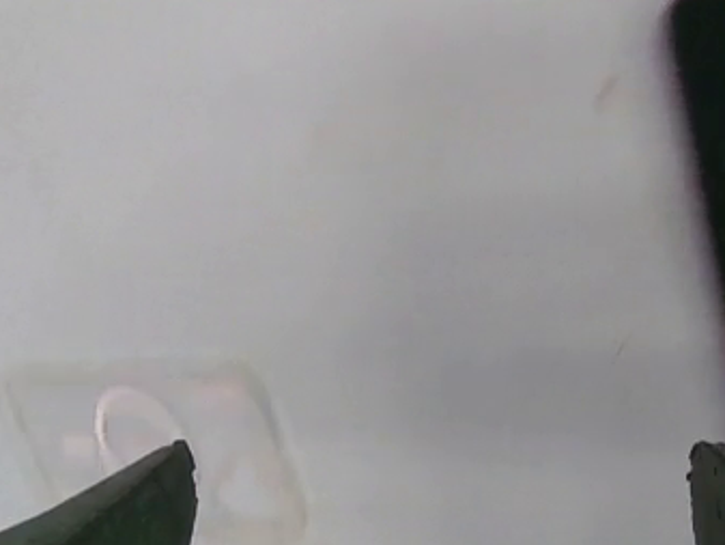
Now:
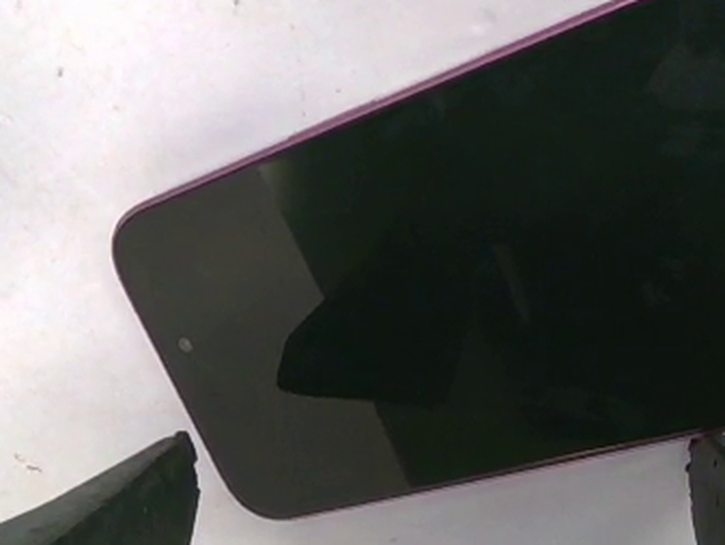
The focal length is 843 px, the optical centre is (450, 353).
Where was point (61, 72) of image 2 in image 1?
out of view
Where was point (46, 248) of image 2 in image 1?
out of view
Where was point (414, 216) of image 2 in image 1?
out of view
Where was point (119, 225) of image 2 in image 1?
out of view
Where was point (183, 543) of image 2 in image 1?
on the gripper
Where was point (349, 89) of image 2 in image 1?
out of view
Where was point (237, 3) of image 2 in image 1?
out of view
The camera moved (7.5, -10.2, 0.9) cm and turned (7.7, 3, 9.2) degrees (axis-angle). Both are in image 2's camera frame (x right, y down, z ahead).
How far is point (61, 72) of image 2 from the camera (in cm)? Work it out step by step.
In image 1: out of view, so can't triangulate
Estimated depth ≈ 16.8 cm
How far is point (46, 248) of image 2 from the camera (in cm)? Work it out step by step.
In image 1: out of view, so can't triangulate
Estimated depth ≈ 18.6 cm
